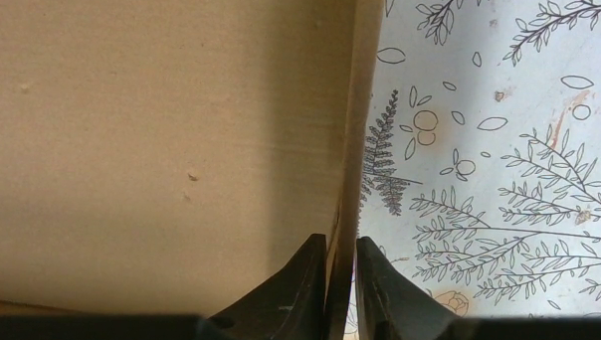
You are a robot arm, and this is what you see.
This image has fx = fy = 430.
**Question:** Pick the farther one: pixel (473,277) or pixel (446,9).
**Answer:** Pixel (473,277), it's more distant.

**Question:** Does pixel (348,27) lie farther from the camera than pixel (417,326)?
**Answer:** yes

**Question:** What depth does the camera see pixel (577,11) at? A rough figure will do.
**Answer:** Depth: 138 millimetres.

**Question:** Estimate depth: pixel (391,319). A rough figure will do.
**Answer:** The camera is 73 millimetres from pixel (391,319).

